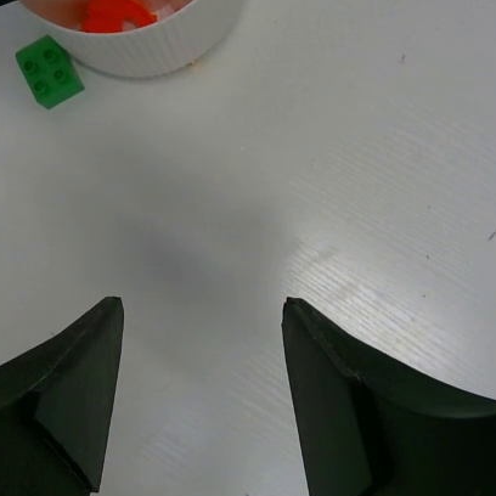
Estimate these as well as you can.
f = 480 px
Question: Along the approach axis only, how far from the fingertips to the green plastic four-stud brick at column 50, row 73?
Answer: ~22.3 cm

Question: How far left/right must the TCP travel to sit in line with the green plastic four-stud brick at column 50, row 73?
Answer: left 10.7 cm

